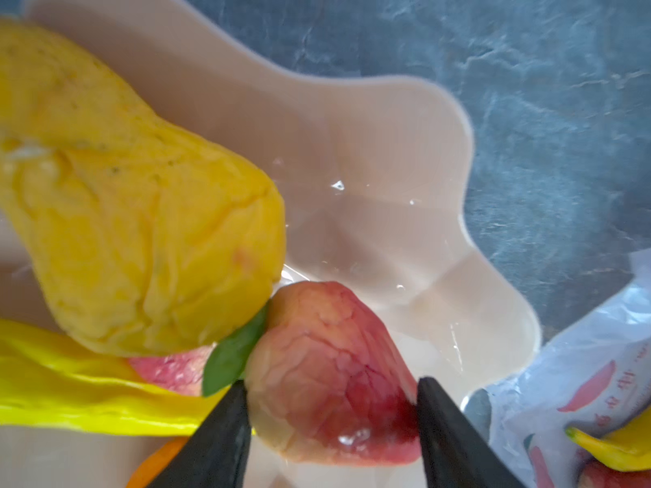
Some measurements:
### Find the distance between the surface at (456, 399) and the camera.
14.1 centimetres

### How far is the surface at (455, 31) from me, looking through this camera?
14.2 centimetres

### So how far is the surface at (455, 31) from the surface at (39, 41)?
16.9 centimetres

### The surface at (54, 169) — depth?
6.6 centimetres

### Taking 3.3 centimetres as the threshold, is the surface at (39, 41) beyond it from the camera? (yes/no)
Yes

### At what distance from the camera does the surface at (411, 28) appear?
13.8 centimetres

